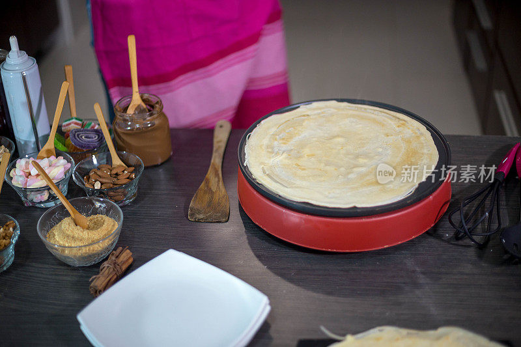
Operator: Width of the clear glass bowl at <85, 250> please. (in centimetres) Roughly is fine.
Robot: Somewhere near 12 cm.
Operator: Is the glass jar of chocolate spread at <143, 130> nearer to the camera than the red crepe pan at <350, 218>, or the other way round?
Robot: The red crepe pan, it seems.
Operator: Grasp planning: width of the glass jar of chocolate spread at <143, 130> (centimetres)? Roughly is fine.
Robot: 9 cm
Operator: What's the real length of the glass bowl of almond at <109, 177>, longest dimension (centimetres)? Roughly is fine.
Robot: Estimated 11 cm.
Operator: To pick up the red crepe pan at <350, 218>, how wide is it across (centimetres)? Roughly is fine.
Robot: Looks like 30 cm.
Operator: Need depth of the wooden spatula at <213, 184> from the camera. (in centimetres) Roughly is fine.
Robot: I'd estimate 128 cm.
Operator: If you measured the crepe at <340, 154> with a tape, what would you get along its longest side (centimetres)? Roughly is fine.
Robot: Maybe 29 cm.
